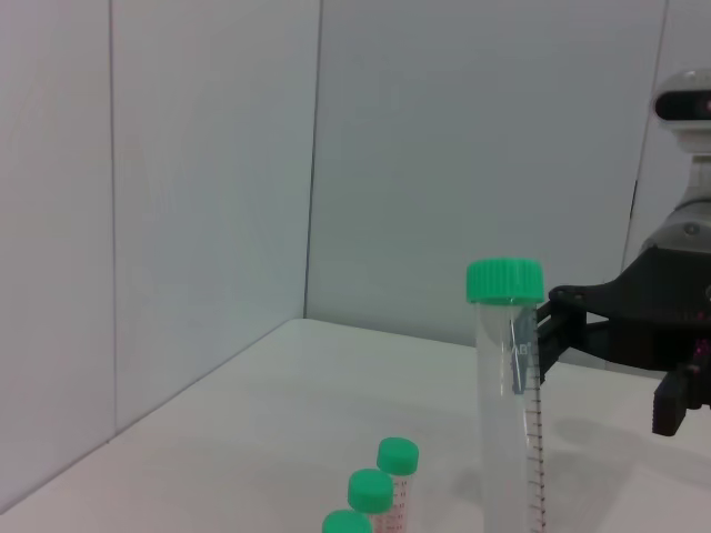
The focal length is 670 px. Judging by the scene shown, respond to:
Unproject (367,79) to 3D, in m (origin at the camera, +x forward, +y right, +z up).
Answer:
(0.833, 0.023, 0.234)

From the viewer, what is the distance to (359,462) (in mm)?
553

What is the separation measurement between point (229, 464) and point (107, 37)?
32.8 cm

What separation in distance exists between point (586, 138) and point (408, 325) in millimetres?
316

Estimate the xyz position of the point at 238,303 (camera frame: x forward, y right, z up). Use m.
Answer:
(0.736, -0.119, -0.037)

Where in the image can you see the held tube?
(509, 389)

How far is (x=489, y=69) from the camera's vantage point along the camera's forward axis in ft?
2.59

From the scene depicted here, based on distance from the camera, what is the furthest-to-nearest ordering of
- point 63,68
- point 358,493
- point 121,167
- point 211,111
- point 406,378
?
point 406,378
point 211,111
point 121,167
point 63,68
point 358,493

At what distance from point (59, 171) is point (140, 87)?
0.10m

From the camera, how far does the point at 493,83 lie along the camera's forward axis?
79.2 cm

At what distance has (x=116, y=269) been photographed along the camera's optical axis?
1.722ft

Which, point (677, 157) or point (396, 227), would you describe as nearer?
point (677, 157)

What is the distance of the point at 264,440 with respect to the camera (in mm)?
574

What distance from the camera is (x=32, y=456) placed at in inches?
18.70

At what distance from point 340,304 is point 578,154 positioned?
1.156 feet

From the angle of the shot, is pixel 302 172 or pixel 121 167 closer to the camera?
pixel 121 167

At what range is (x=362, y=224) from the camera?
877mm

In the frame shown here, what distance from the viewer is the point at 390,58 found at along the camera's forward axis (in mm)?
820
